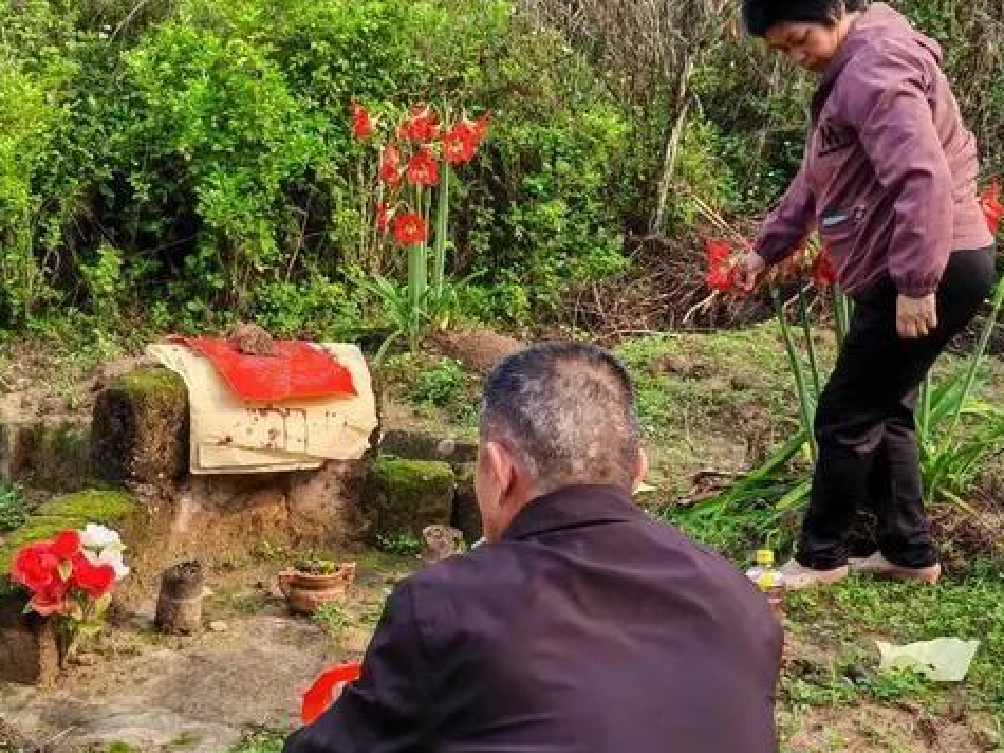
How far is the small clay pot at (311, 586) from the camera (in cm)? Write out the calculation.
Opposite edges: (276, 588), (352, 581)
Physical size ≈ 21.8 cm
Apparent size = √((352 − 276)² + (588 − 581)²) = 76 px
Focal length ≈ 1570 px
Depth = focal length × physical size / apparent size = 1570 × 21.8 / 76 = 450.3 cm
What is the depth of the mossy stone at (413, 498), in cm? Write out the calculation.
Opposite edges: (358, 501), (454, 501)
Physical size ≈ 29.8 cm
Apparent size = 454 − 358 = 96 px
Depth = focal length × physical size / apparent size = 1570 × 29.8 / 96 = 487.4 cm
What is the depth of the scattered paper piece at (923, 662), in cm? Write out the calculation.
Opposite edges: (878, 656), (976, 656)
Physical size ≈ 26.3 cm
Apparent size = 976 − 878 = 98 px
Depth = focal length × physical size / apparent size = 1570 × 26.3 / 98 = 421.3 cm
